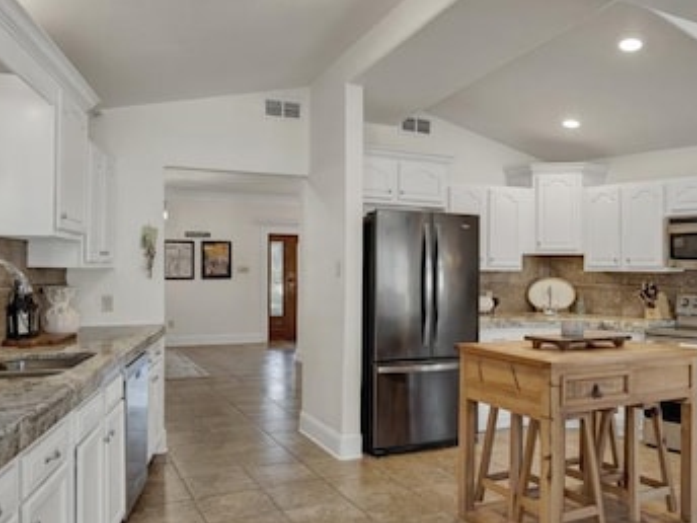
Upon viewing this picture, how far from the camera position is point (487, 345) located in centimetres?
342

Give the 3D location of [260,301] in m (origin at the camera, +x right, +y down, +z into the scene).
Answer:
(-1.43, 0.65, 11.27)

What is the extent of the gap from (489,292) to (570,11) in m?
3.19

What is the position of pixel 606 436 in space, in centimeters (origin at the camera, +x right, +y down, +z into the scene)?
(151, 102, 385)

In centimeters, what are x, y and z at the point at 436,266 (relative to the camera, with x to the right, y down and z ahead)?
(64, 4, 484)

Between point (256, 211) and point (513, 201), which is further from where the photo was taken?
point (256, 211)

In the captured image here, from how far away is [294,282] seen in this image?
38.5 feet

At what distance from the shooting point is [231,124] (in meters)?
5.20

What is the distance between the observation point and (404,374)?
15.5 feet

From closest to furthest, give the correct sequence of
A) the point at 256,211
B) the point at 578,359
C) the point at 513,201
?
the point at 578,359, the point at 513,201, the point at 256,211

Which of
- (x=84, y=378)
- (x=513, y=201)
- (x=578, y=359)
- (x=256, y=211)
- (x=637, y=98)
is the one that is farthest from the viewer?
(x=256, y=211)

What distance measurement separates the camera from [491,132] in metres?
6.14

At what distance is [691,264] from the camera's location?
4.97m

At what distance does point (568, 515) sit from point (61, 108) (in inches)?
122

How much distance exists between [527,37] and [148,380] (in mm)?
2879

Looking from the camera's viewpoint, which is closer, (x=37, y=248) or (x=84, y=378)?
(x=84, y=378)

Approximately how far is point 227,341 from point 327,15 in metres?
7.97

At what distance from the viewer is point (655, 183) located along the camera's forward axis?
5235mm

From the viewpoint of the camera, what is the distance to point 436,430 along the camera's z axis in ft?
15.9

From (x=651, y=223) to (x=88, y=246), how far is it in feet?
13.6

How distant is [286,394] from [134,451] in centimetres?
348

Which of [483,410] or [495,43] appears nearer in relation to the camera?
[495,43]

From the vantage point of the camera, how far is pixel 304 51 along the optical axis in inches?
174
